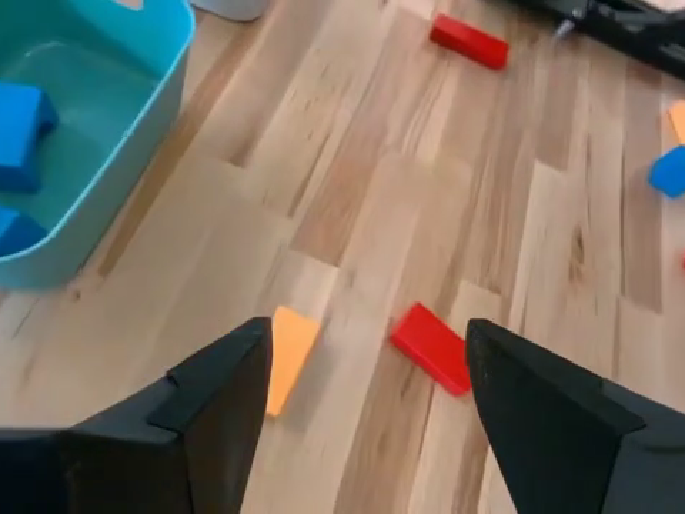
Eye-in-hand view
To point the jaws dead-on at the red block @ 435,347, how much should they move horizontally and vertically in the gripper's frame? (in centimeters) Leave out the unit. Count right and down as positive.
5.4, 10.0
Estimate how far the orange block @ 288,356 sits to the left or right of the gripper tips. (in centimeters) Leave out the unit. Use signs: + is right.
-3.8
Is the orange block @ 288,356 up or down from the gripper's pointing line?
down
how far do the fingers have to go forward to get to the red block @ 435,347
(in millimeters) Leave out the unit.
167
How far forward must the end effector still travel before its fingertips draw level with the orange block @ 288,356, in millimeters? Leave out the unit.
143
